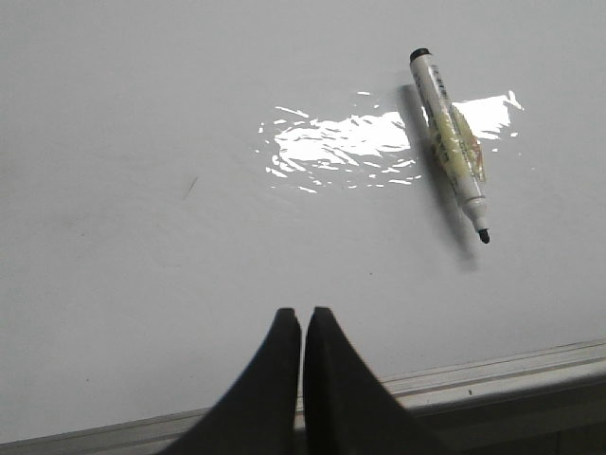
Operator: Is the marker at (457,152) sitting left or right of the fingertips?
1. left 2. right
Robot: 2
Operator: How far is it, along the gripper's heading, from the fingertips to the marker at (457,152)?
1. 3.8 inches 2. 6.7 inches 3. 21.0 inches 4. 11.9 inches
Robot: 2
